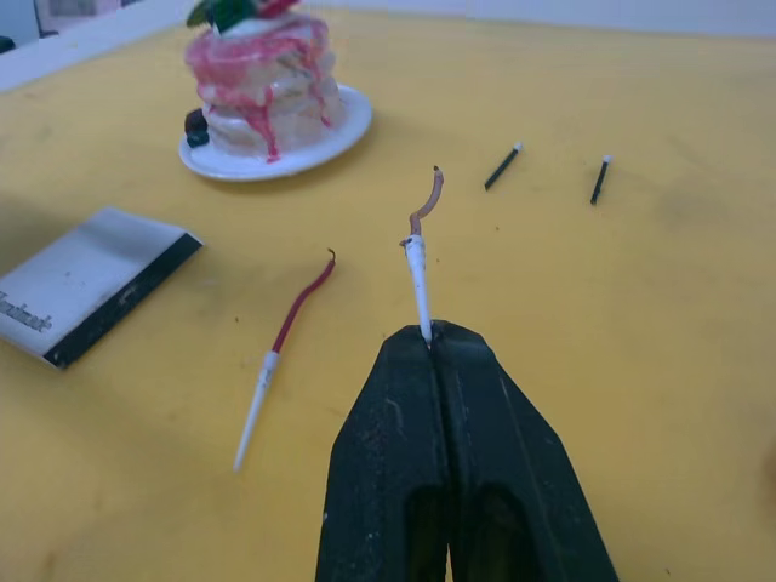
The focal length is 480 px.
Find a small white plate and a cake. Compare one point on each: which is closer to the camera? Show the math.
Small white plate: at (214, 164), depth ≈ 27.1 cm
Cake: at (262, 63), depth ≈ 23.8 cm
Comparison: 23.8 < 27.1
Closer to the camera: cake
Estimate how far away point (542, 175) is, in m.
0.240
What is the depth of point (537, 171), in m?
0.242
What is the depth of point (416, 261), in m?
0.123
